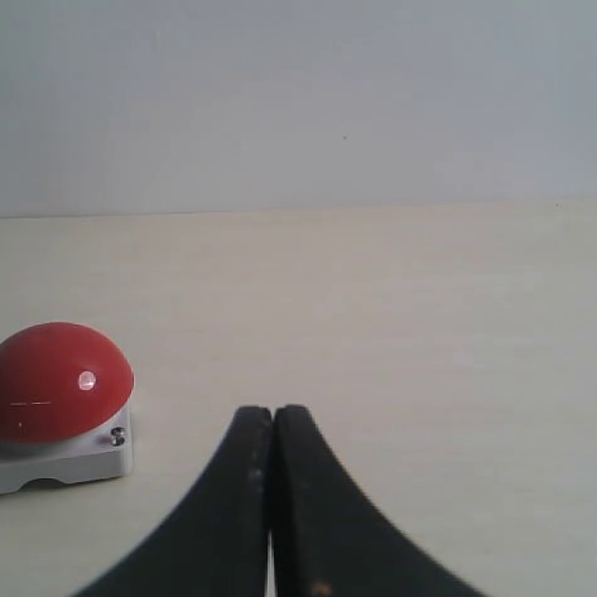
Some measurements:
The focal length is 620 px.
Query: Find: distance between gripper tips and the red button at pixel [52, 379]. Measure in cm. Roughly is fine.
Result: 25 cm in a straight line.
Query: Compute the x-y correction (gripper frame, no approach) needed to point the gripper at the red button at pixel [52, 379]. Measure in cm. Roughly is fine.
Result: Shift 12 cm left and 10 cm down.
